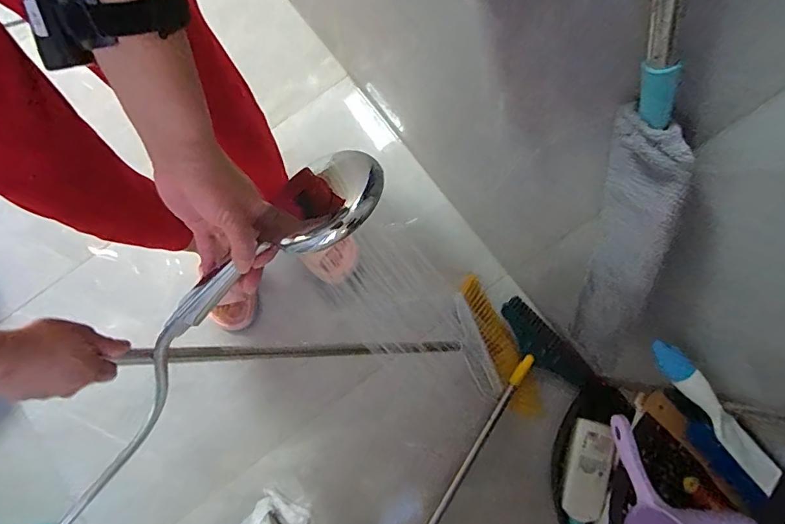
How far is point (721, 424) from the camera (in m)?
0.512
